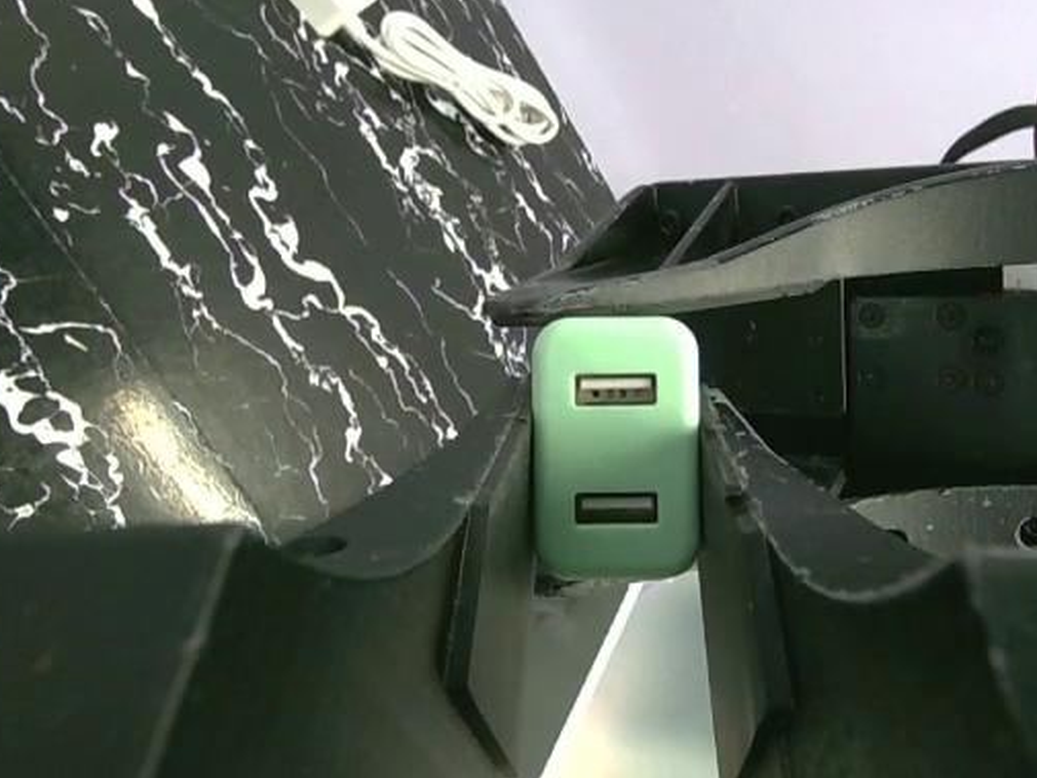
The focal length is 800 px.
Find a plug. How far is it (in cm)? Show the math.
Pixel: (617, 448)
Opposite edges: (616, 319), (616, 577)
Span in pixels = 577 − 319 = 258 px
True span ≈ 4.1 cm
Depth = focal length × true span / span in pixels = 800 × 4.1 / 258 = 12.7 cm
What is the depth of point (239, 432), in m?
0.418
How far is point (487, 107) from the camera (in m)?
0.663
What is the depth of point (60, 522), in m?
0.338
